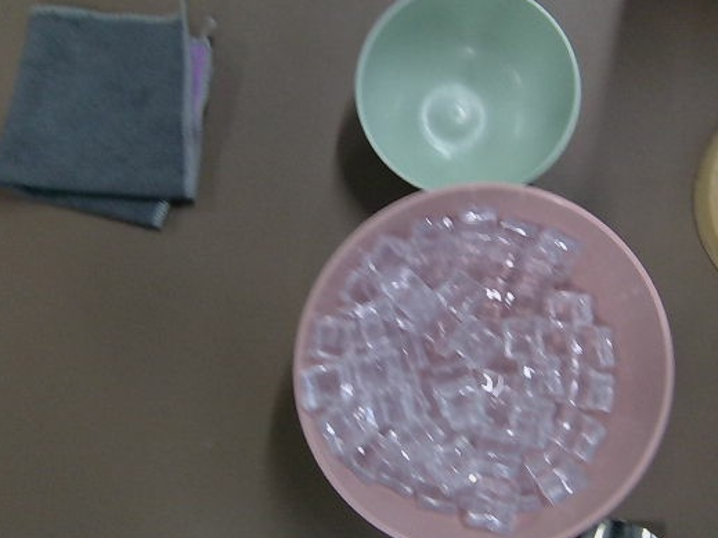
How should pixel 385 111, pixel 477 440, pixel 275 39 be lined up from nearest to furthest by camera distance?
pixel 477 440, pixel 385 111, pixel 275 39

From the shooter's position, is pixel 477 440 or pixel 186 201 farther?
pixel 186 201

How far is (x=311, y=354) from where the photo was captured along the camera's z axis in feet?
1.10

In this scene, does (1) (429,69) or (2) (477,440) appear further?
(1) (429,69)

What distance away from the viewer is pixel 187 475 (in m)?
0.42

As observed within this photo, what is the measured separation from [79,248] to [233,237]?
101 millimetres

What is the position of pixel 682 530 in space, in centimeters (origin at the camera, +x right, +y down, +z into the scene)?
(21.8, 17.6, 41.7)

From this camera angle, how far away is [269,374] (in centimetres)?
42.7

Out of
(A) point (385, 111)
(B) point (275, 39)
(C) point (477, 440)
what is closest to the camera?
(C) point (477, 440)

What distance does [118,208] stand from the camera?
0.43 meters

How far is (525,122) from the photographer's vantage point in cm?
41.6

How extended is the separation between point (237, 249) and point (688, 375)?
317 mm

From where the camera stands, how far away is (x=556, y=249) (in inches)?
14.40

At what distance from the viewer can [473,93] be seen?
0.43m

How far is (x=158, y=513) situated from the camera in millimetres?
421

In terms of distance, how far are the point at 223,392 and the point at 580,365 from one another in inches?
9.02

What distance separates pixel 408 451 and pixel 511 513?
0.215 ft

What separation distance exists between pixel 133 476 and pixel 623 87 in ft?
1.39

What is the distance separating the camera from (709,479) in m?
0.42

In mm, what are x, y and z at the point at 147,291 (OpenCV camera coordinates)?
(-140, 15, 432)

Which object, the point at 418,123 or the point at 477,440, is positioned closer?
the point at 477,440

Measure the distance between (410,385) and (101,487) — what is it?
0.22 metres

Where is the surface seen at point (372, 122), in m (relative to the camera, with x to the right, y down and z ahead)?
(0.009, -0.091, 0.398)
